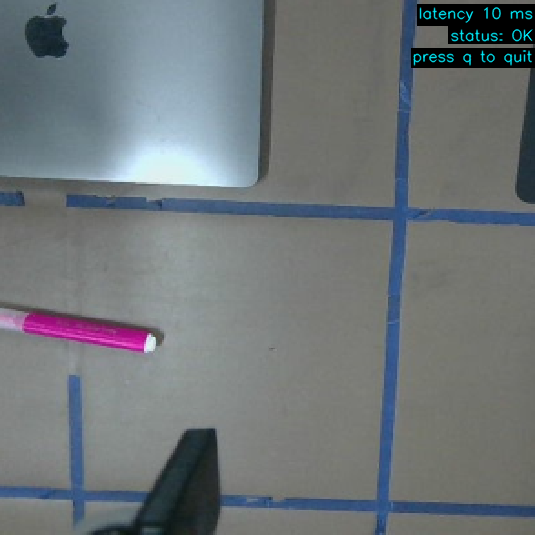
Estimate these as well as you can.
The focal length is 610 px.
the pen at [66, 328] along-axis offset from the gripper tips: 301 millimetres.
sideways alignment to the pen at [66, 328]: 232 millimetres to the left.
